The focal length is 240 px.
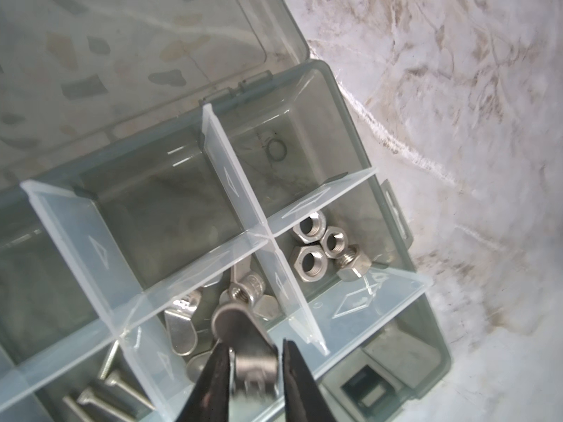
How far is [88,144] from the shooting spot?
13.5cm

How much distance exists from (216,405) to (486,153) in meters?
0.304

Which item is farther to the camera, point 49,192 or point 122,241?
point 122,241

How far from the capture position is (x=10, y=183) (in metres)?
0.120

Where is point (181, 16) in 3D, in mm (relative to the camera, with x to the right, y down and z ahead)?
(-68, -121, 158)

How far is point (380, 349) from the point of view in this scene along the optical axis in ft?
0.621

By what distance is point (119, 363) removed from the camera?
13.4cm

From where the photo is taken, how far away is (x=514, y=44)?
27.1 centimetres

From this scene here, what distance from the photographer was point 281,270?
0.422ft

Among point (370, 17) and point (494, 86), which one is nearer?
point (370, 17)

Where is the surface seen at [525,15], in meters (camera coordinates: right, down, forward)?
(0.245, -0.186, 0.278)

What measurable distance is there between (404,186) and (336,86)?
115 mm

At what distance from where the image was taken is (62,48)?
0.434ft

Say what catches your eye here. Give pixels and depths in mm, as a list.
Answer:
- box [355, 146]: 147 mm
- wing nut [255, 365]: 86 mm
- lid [70, 73]: 133 mm

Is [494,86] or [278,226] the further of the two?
[494,86]

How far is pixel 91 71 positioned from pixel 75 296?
0.128 m

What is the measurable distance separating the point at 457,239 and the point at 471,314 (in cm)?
6.8

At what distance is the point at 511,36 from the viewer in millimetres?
270
